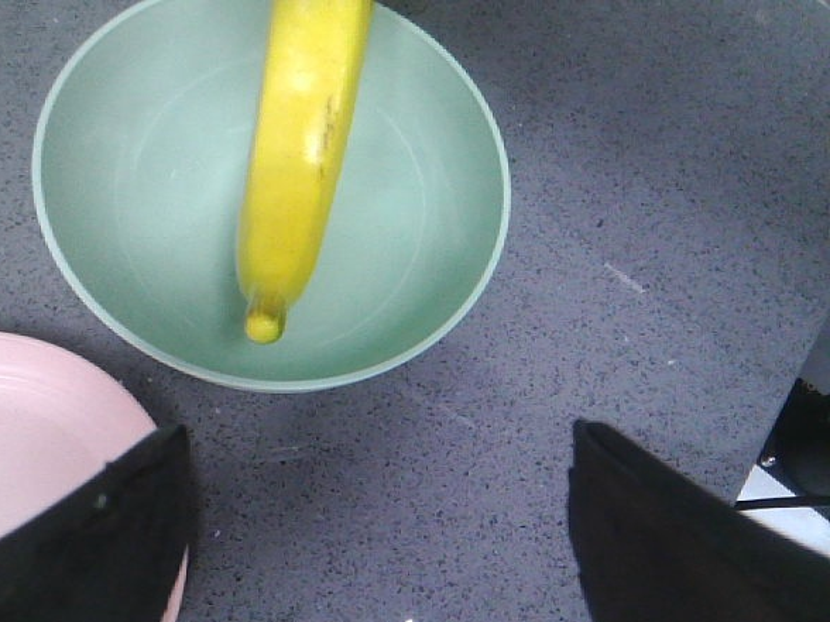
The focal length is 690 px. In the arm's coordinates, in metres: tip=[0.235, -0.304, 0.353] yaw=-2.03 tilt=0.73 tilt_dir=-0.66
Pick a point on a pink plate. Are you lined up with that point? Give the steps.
Pink plate: pixel (28, 419)
Going straight down, the gripper lands at: (272, 547)
Gap right in the picture ≈ -0.112 m
Gap up in the picture ≈ 0.051 m
Picture right, in the arm's axes = (cos(yaw), sin(yaw)) = (cos(-2.03), sin(-2.03)) = (-0.443, -0.896)
Picture up, in the arm's axes = (-sin(yaw), cos(yaw)) = (0.896, -0.443)
Move = gap right × picture right + gap up × picture up = -0.112 × (-0.443, -0.896) + 0.051 × (0.896, -0.443) = (0.095, 0.078) m
New position = tip + move = (0.235, -0.304) + (0.095, 0.078) = (0.330, -0.226) m
Distance to move = √(0.095² + 0.078²) = 0.123 m
Lined up (within 0.02 m)? 0.123 ≥ 0.02, so no
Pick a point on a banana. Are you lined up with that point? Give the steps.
Banana: pixel (316, 35)
Going straight down, the gripper lands at: (272, 547)
Gap right in the picture ≈ -0.004 m
Gap up in the picture ≈ 0.213 m
Picture right, in the arm's axes = (cos(yaw), sin(yaw)) = (cos(-2.03), sin(-2.03)) = (-0.443, -0.896)
Picture up, in the arm's axes = (-sin(yaw), cos(yaw)) = (0.896, -0.443)
Move = gap right × picture right + gap up × picture up = -0.004 × (-0.443, -0.896) + 0.213 × (0.896, -0.443) = (0.193, -0.091) m
New position = tip + move = (0.235, -0.304) + (0.193, -0.091) = (0.428, -0.395) m
Distance to move = √(0.193² + (-0.091)²) = 0.213 m
Lined up (within 0.02 m)? 0.213 ≥ 0.02, so no
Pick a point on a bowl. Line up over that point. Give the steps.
Bowl: pixel (147, 119)
Going straight down, the gripper lands at: (272, 547)
Gap right in the picture ≈ -0.077 m
Gap up in the picture ≈ 0.190 m
Picture right, in the arm's axes = (cos(yaw), sin(yaw)) = (cos(-2.03), sin(-2.03)) = (-0.443, -0.896)
Picture up, in the arm's axes = (-sin(yaw), cos(yaw)) = (0.896, -0.443)
Move = gap right × picture right + gap up × picture up = -0.077 × (-0.443, -0.896) + 0.190 × (0.896, -0.443) = (0.204, -0.015) m
New position = tip + move = (0.235, -0.304) + (0.204, -0.015) = (0.439, -0.319) m
Distance to move = √(0.204² + (-0.015)²) = 0.205 m
Already lined up (within 0.02 m)? 0.205 ≥ 0.02, so no
